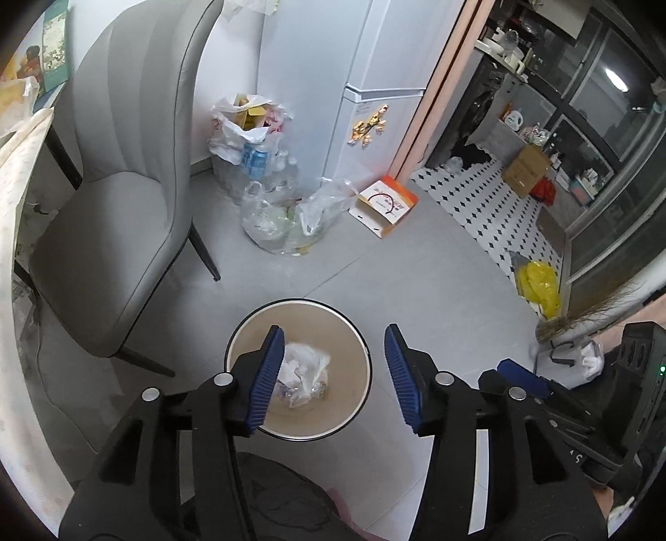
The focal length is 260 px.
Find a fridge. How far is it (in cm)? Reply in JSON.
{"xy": [338, 60], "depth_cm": 57.1}
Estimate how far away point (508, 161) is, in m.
2.00
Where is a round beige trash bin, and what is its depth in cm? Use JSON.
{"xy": [306, 322], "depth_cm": 50.1}
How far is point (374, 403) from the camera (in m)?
0.77
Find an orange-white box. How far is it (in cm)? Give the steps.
Location: (380, 207)
Edges: (365, 189), (401, 219)
Apparent span = sqrt((401 - 365)**2 + (219 - 189)**2) = 47 px
Real span ~ 20.6 cm
Depth = focal length * real span / apparent span = 260 * 20.6 / 47 = 114.0 cm
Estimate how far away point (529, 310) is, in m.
1.15
